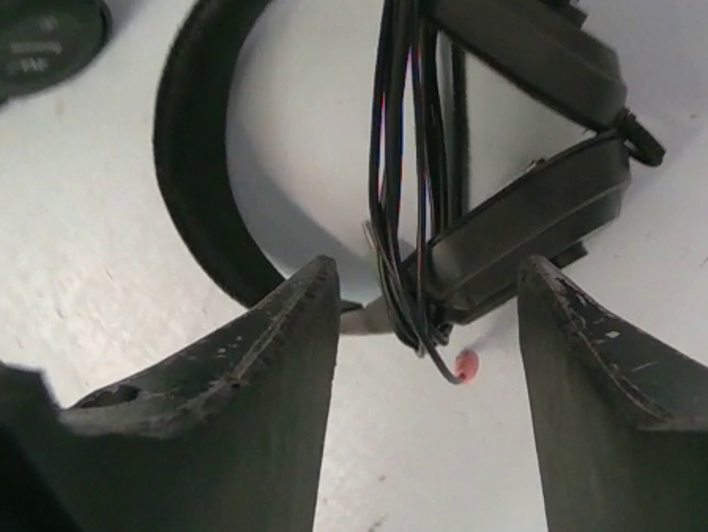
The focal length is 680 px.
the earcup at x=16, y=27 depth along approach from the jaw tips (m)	0.138
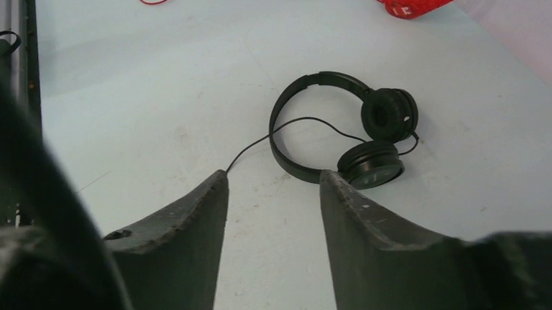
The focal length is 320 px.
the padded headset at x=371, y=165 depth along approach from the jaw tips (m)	0.104
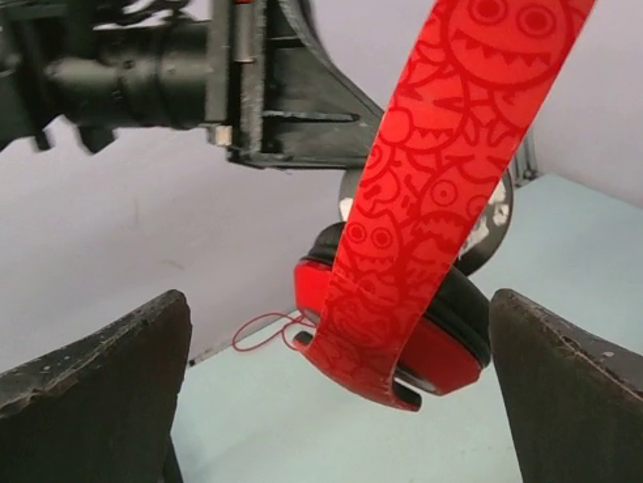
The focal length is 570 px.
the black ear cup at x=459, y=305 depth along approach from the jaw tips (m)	0.028
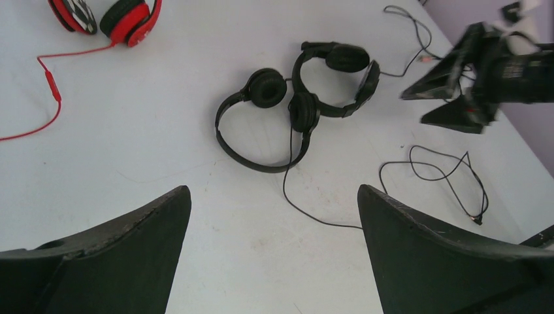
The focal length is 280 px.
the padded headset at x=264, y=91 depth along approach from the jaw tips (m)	0.311
